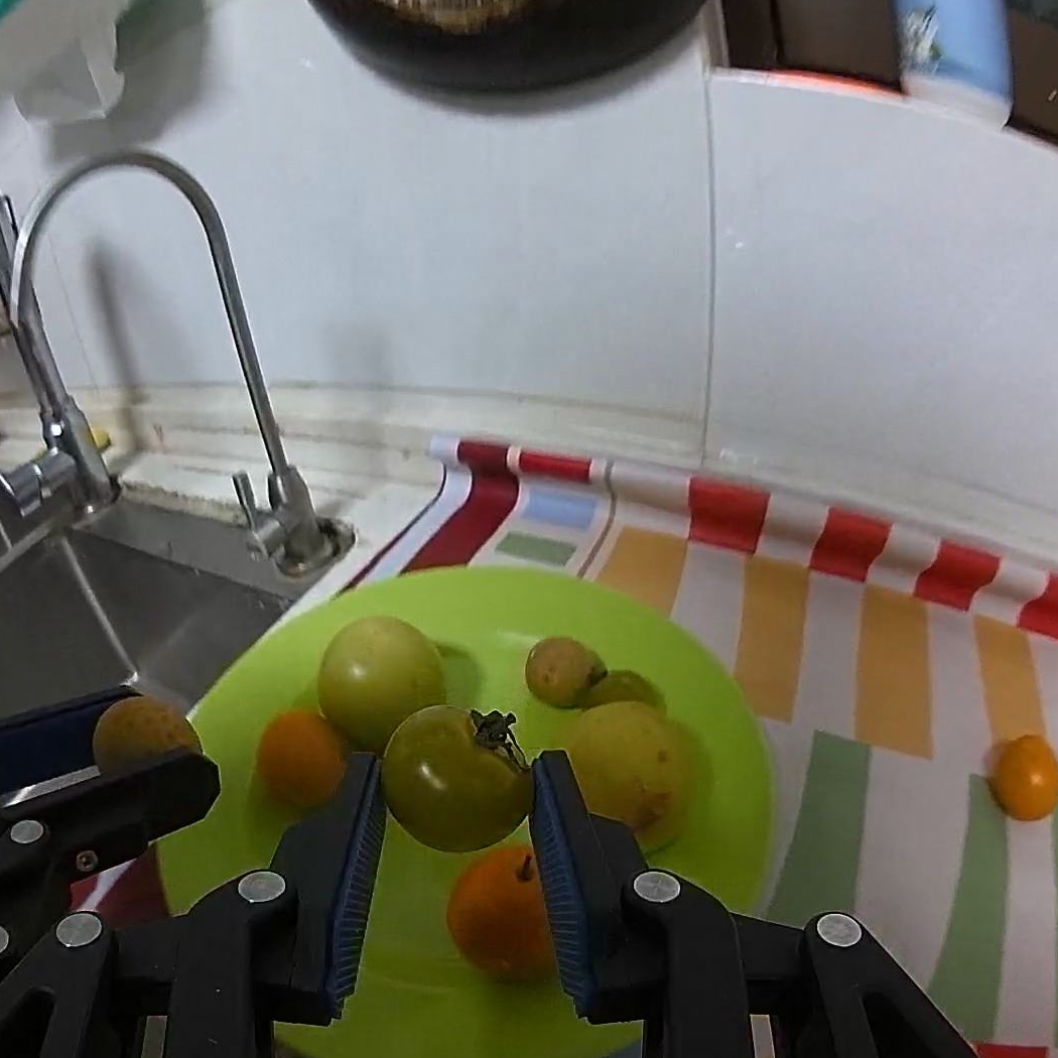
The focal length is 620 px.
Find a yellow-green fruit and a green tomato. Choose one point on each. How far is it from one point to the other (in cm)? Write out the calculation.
Yellow-green fruit: pixel (635, 762), depth ≈ 16.5 cm
Green tomato: pixel (457, 775), depth ≈ 10.8 cm
Offset across the image ≈ 5.2 cm
Depth offset = 16.5 - 10.8 = 5.7 cm
Distance = √(offset across the image² + depth offset²) = √(5.2² + 5.7²) = 7.7 cm
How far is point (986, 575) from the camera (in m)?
0.23
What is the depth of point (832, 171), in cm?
18.3
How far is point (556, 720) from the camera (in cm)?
23.3
